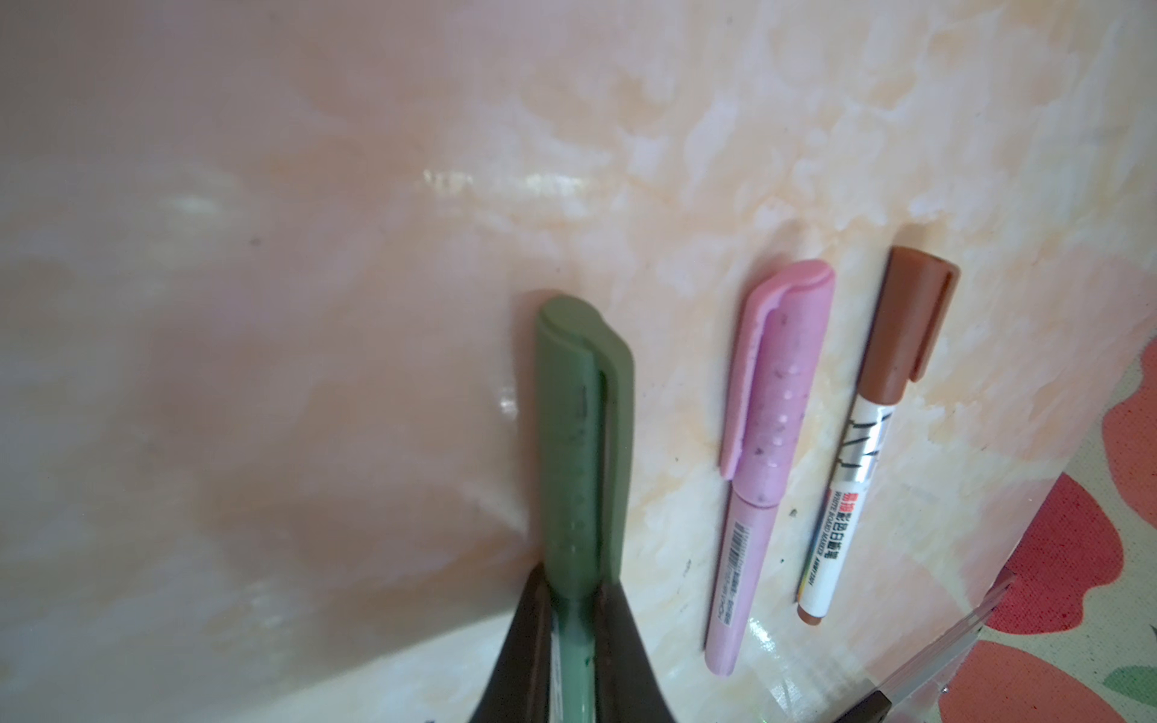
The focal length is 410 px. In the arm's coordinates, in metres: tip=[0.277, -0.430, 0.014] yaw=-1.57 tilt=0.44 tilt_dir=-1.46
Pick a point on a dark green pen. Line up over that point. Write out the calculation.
Dark green pen: pixel (576, 438)
Going straight down, the gripper lands at: (566, 587)
Error right in the image ≈ -0.001 m
Error up in the image ≈ 0.043 m
Image right, in the arm's axes = (cos(yaw), sin(yaw)) = (cos(-1.57), sin(-1.57)) = (0.001, -1.000)
Image up, in the arm's axes = (-sin(yaw), cos(yaw)) = (1.000, 0.001)
Move = error right × image right + error up × image up = -0.001 × (0.001, -1.000) + 0.043 × (1.000, 0.001) = (0.043, 0.001) m
New position = tip + move = (0.277, -0.430) + (0.043, 0.001) = (0.320, -0.429) m
Distance to move = √(0.043² + 0.001²) = 0.043 m
Lined up before moving (within 0.02 m)? 0.043 ≥ 0.02, so no
